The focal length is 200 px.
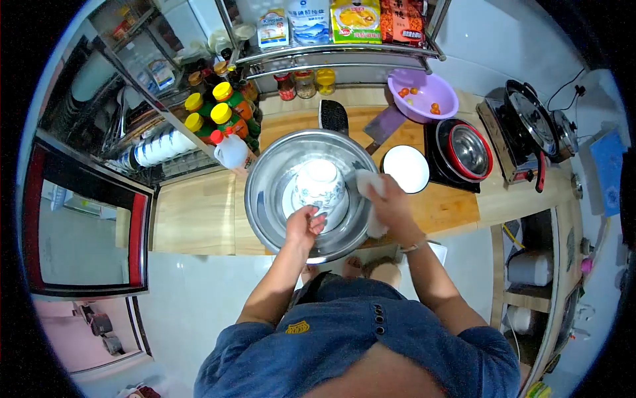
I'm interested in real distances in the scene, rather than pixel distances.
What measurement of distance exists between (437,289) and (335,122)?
1.798 ft

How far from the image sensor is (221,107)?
0.426 meters

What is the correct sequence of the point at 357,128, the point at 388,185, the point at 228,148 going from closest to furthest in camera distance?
1. the point at 388,185
2. the point at 228,148
3. the point at 357,128

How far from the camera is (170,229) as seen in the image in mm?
542

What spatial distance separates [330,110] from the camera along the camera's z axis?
64.6 cm

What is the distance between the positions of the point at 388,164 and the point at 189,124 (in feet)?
1.786

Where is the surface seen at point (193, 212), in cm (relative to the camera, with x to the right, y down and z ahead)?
(-43.9, 4.2, 56.1)

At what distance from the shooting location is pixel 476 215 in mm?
556

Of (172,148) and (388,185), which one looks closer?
(388,185)

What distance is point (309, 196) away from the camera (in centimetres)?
48.8

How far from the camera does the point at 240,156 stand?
0.504 metres

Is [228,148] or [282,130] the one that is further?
[282,130]

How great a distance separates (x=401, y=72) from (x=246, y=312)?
2.880 feet

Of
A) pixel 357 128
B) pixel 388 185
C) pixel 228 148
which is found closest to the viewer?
pixel 388 185

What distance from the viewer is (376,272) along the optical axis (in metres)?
1.075

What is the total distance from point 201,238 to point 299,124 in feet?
1.622

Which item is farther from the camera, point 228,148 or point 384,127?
point 384,127

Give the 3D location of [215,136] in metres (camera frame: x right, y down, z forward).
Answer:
(-0.266, -0.151, 0.415)

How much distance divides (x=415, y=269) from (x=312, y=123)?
520 millimetres

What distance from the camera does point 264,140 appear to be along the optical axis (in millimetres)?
633

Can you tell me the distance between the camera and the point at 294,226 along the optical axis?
0.397m

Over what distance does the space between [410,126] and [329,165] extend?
0.357 meters

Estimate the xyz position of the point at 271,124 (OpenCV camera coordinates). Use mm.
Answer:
(-193, -261, 658)
